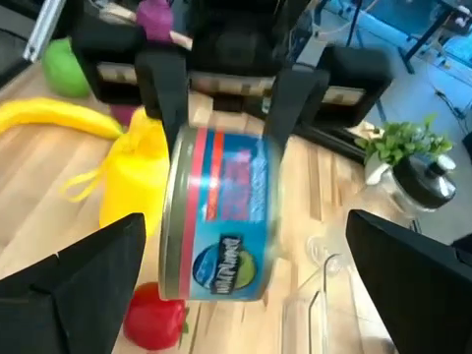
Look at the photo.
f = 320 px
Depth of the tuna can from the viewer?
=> Roughly 121 millimeters.
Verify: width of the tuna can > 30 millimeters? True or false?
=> True.
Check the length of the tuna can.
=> Roughly 69 millimeters.
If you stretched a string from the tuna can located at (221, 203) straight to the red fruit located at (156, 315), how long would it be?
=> Roughly 224 millimeters.
